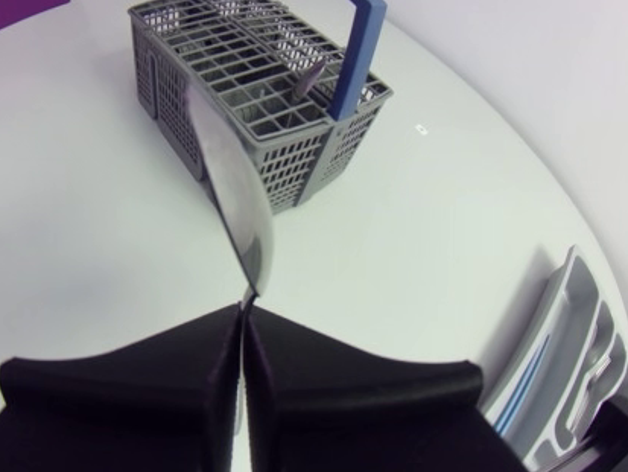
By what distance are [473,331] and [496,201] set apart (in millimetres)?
206

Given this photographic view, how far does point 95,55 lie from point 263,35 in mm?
281

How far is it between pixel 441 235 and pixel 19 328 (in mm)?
427

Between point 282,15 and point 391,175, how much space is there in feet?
0.703

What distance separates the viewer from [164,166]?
0.309m

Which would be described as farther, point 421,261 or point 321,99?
point 421,261

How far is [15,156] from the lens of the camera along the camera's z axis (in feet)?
0.845

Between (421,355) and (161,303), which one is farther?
(421,355)

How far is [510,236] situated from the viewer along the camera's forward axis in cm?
42.2

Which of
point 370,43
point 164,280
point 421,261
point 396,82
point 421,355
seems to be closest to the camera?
point 370,43

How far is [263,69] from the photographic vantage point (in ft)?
0.779

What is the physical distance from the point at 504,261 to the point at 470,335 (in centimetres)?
12.4

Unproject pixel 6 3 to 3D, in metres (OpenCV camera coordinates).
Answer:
(-0.605, -0.489, 0.372)

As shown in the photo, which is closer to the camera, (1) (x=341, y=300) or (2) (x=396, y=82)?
(1) (x=341, y=300)

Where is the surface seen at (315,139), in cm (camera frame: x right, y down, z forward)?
(0.2, -7.0, 24.7)

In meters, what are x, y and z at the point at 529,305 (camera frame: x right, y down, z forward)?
(0.283, 0.090, 0.378)

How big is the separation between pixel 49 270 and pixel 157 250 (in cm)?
9.9

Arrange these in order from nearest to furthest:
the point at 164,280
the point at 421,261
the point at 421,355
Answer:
the point at 164,280 → the point at 421,355 → the point at 421,261

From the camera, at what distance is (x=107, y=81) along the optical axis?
34.0cm

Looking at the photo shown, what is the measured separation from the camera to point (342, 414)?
0.137ft

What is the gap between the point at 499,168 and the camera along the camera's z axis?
49.1 cm

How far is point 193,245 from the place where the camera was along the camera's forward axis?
0.927 feet

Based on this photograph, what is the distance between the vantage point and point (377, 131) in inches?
16.92
